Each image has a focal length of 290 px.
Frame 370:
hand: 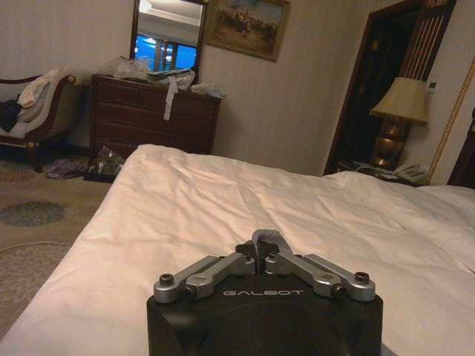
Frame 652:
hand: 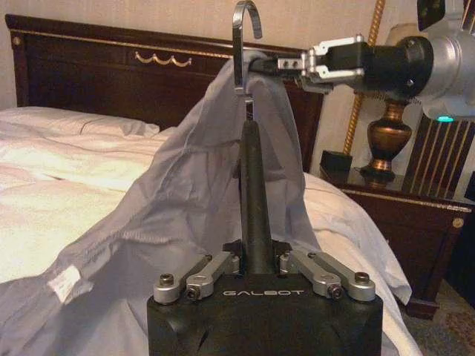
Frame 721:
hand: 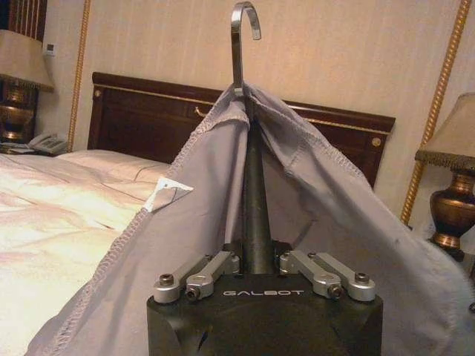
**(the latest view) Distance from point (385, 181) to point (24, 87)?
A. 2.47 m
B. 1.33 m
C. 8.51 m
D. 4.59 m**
A

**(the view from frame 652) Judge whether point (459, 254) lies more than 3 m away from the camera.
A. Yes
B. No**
B

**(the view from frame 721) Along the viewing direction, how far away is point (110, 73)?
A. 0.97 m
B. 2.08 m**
B

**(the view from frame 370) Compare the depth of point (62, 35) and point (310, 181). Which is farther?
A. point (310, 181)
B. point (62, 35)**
B

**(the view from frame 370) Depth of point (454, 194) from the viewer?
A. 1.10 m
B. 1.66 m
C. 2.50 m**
B

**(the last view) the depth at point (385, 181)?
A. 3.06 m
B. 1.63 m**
B

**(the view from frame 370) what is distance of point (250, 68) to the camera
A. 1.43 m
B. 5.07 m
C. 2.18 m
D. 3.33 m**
D

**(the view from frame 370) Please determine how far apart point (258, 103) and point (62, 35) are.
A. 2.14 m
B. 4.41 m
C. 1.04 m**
A

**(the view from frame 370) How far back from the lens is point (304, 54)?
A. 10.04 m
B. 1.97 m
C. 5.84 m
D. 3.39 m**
D

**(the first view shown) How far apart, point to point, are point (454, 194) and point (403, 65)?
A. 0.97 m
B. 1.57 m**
B

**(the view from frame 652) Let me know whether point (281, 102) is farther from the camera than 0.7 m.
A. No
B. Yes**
A

